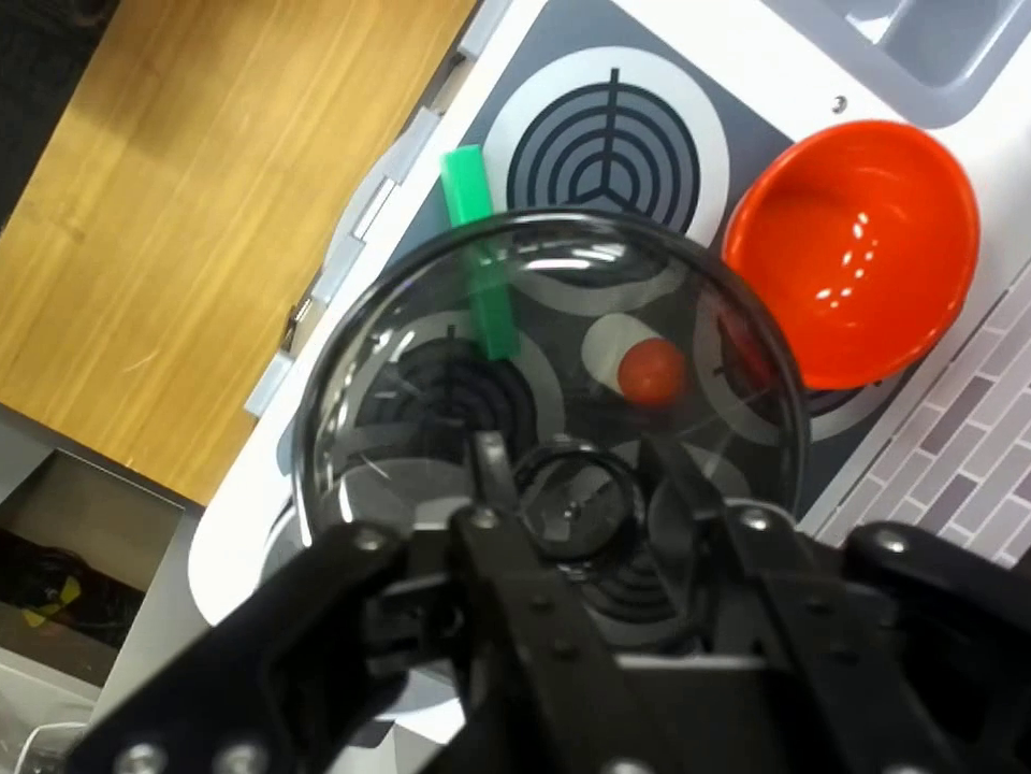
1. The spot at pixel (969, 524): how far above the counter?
61 millimeters.
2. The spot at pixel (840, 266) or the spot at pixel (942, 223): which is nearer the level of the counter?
The spot at pixel (840, 266).
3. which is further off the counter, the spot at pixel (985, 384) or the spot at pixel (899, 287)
The spot at pixel (899, 287).
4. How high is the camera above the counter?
354 millimeters.
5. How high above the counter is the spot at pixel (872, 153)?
46 millimeters.
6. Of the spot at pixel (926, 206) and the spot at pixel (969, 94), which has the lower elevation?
The spot at pixel (969, 94).
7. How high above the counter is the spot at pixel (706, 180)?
0 millimeters.
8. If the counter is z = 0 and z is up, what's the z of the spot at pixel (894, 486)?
17 millimeters.
